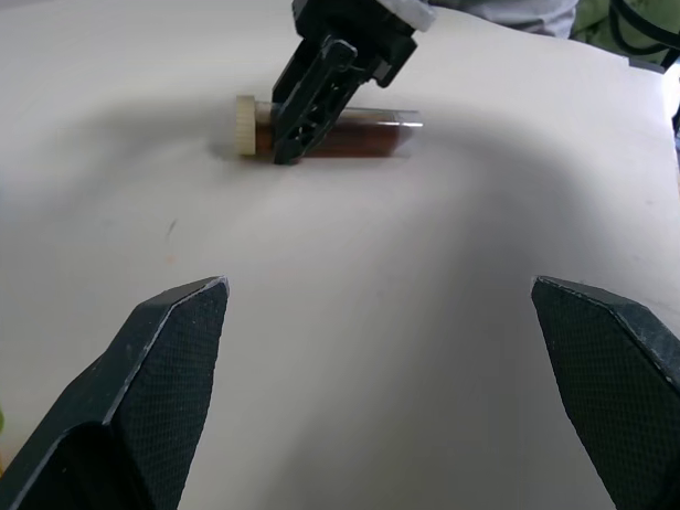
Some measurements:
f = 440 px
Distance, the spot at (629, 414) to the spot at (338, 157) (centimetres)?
It's about 22.8 cm.
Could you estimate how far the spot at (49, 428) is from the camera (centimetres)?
5.6 cm or so.
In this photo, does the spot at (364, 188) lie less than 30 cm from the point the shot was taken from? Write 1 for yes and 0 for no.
1
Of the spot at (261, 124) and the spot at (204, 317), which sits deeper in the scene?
My answer is the spot at (261, 124).
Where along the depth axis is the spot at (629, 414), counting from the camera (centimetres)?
6.9 cm.
